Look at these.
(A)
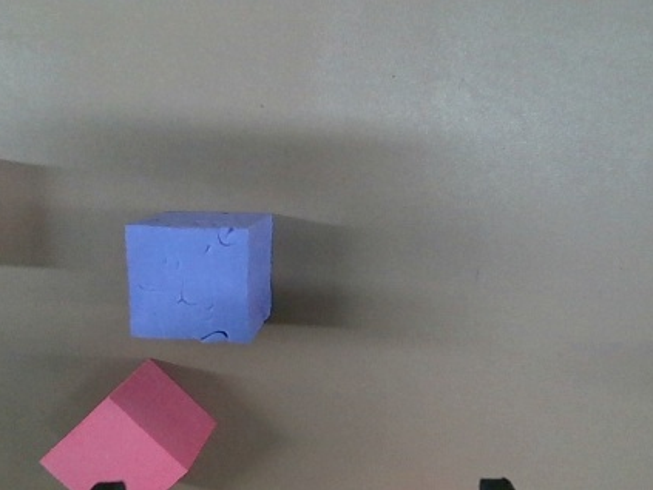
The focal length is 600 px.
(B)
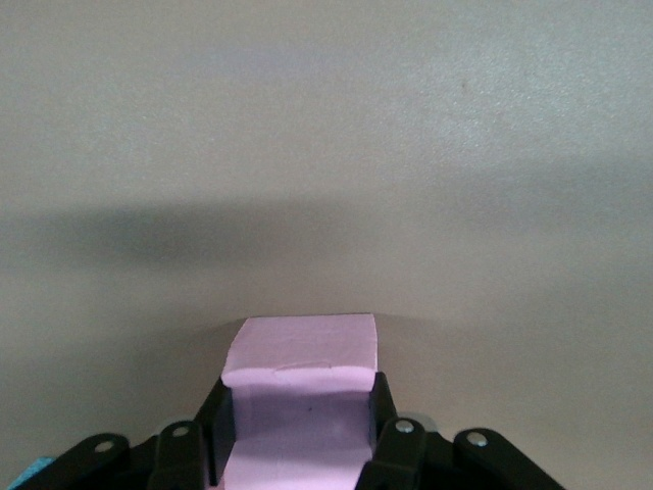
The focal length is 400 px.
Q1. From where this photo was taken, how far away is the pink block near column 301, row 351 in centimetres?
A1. 15 cm.

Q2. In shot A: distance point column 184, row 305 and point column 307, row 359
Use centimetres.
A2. 9 cm.

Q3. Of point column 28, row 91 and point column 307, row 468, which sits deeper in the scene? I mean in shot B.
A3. Point column 28, row 91.

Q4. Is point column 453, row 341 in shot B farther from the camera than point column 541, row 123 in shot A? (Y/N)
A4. N.

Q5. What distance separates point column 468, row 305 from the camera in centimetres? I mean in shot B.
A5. 19 cm.

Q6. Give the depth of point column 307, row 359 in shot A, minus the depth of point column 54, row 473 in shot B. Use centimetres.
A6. 27 cm.

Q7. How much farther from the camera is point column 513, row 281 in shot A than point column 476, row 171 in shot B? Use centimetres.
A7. 16 cm.

